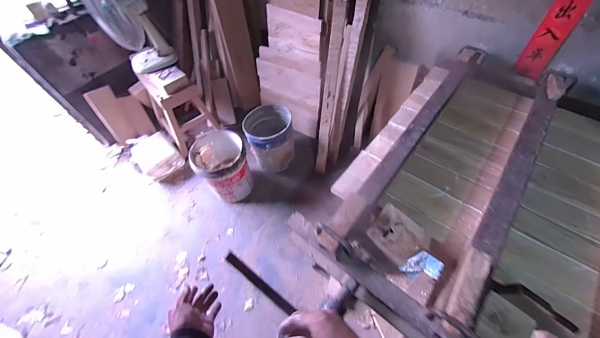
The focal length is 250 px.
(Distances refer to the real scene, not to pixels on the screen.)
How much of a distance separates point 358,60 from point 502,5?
621 mm

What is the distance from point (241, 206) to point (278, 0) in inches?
48.97

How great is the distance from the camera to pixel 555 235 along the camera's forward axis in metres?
0.737

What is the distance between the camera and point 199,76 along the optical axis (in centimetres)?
203.5

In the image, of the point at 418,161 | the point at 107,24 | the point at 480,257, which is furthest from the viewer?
the point at 107,24

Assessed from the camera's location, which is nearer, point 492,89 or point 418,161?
point 418,161

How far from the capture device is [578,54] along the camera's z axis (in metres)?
0.946

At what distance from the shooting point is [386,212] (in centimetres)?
68.2

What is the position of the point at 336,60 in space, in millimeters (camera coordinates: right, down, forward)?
(197, -586, 1365)

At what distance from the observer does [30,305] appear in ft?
5.212

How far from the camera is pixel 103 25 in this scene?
1294 mm

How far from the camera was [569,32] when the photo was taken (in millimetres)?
921

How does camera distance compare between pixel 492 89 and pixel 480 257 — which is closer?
pixel 480 257

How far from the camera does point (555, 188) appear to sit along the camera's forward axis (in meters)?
0.806

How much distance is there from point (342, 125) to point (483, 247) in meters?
1.103

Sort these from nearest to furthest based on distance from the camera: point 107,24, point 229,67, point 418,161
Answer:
point 418,161
point 107,24
point 229,67

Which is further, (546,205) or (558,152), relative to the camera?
(558,152)

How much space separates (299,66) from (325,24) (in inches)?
13.59

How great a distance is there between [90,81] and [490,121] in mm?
2331

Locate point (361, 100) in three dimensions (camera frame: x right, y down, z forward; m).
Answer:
(0.398, -0.440, 1.628)

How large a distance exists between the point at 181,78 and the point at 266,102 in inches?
24.14

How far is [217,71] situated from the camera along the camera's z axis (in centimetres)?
202.0

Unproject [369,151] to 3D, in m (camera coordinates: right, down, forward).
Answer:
(0.258, -0.066, 0.940)
